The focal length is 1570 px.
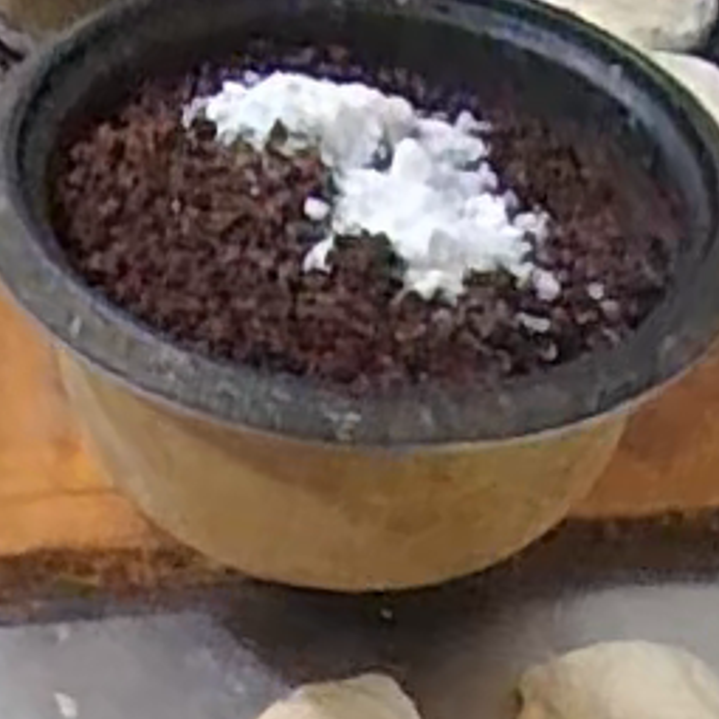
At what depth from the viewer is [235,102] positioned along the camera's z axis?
26.00 inches

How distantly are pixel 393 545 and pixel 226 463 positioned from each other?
72 millimetres

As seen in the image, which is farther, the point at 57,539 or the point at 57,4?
the point at 57,4

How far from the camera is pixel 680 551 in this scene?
71.8cm

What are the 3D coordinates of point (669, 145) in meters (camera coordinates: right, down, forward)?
(0.133, -0.092, 0.685)

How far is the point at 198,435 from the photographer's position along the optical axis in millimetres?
563

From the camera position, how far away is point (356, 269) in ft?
1.902

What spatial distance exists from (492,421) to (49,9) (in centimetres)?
47.7

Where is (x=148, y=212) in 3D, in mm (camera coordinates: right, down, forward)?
(-82, -56, 608)

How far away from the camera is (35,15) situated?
88.6 centimetres

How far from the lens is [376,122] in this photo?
690 millimetres

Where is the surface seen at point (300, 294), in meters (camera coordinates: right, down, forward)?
(-0.022, -0.024, 0.582)

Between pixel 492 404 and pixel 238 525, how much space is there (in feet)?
0.431

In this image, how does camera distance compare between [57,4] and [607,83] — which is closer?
[607,83]

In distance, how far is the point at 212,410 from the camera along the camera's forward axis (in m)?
0.520

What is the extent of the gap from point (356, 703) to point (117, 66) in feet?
1.090

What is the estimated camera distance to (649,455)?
0.738m

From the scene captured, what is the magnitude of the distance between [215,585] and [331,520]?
116 millimetres

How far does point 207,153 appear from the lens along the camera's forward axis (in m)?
0.618

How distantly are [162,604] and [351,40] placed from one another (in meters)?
0.284
